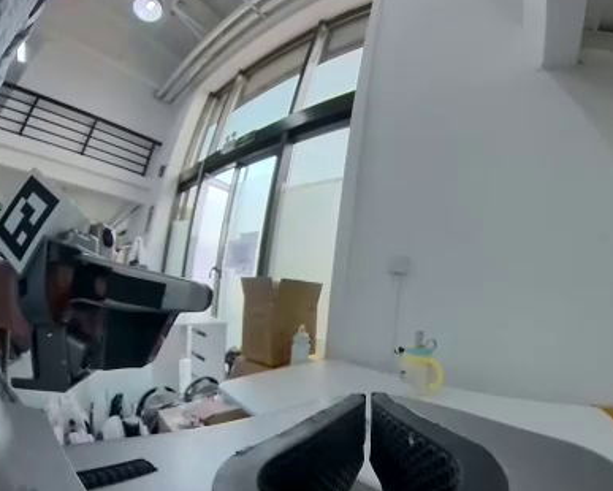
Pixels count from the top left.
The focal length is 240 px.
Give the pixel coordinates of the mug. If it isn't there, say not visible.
(x=417, y=365)
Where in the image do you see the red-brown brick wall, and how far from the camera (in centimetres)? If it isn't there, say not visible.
not visible
